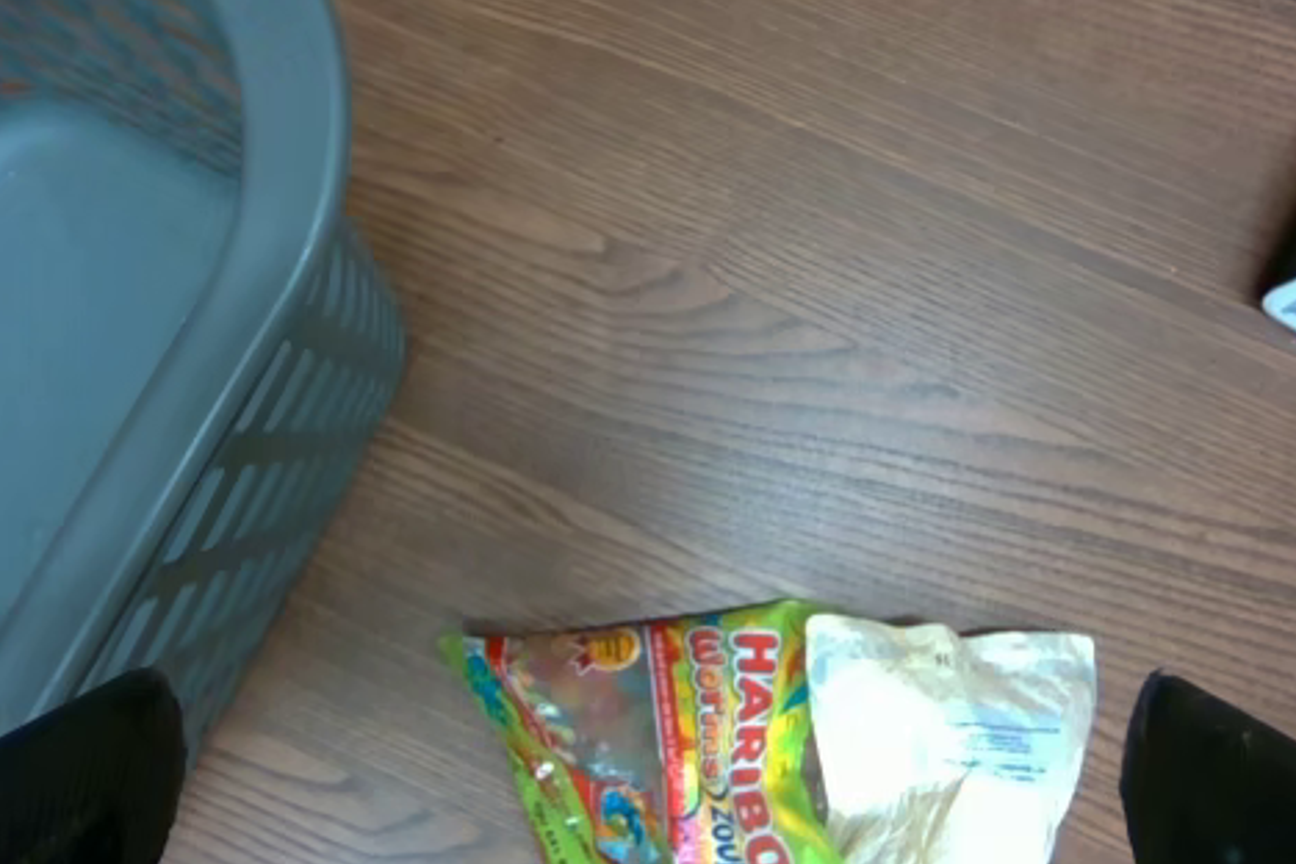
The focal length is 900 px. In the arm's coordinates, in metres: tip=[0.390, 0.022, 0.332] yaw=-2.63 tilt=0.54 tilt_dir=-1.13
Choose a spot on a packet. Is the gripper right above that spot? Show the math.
Packet: at (649, 713)
Where the gripper would land: (612, 533)
Offset right in the image ≈ 0.017 m
Offset up in the image ≈ -0.075 m
Image right, in the arm's axes = (cos(yaw), sin(yaw)) = (cos(-2.63), sin(-2.63)) = (-0.872, -0.490)
Image up, in the arm's axes = (-sin(yaw), cos(yaw)) = (0.490, -0.872)
Move = offset right × image right + offset up × image up = 0.017 × (-0.872, -0.490) + (-0.075) × (0.490, -0.872) = (-0.052, 0.057) m
New position = tip + move = (0.390, 0.022) + (-0.052, 0.057) = (0.338, 0.079) m
Distance to move = √((-0.052)² + 0.057²) = 0.077 m
Lined up (within 0.02 m)? 0.077 ≥ 0.02, so no
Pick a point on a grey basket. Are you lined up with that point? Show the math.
Grey basket: at (81, 344)
Where the gripper would land: (612, 533)
Offset right in the image ≈ -0.259 m
Offset up in the image ≈ 0.087 m
Image right, in the arm's axes = (cos(yaw), sin(yaw)) = (cos(-2.63), sin(-2.63)) = (-0.872, -0.490)
Image up, in the arm's axes = (-sin(yaw), cos(yaw)) = (0.490, -0.872)
Move = offset right × image right + offset up × image up = -0.259 × (-0.872, -0.490) + 0.087 × (0.490, -0.872) = (0.268, 0.051) m
New position = tip + move = (0.390, 0.022) + (0.268, 0.051) = (0.658, 0.073) m
Distance to move = √(0.268² + 0.051²) = 0.273 m
Lined up (within 0.02 m)? 0.273 ≥ 0.02, so no
